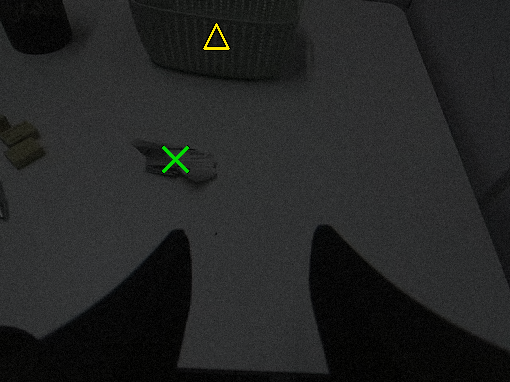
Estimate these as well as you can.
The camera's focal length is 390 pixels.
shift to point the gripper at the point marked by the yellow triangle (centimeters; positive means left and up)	[+3.4, +3.5]
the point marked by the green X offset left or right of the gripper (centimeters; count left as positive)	+7.5
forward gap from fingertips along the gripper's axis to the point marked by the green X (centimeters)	28.0
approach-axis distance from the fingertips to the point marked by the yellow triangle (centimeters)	37.1
